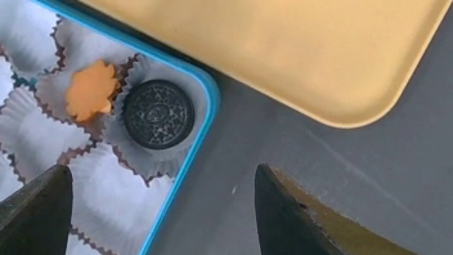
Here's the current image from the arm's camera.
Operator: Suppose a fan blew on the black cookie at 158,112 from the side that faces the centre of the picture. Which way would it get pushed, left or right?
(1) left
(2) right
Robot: 1
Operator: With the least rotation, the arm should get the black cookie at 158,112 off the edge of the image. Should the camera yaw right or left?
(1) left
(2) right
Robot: 2
